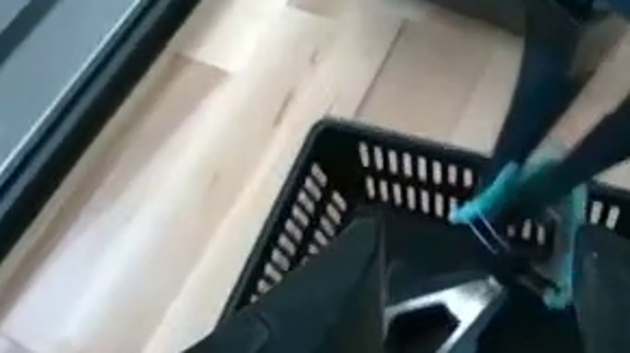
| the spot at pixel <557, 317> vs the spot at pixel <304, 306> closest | The spot at pixel <304, 306> |
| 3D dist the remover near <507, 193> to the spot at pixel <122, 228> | 225 millimeters |
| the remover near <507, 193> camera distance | 218 millimeters |
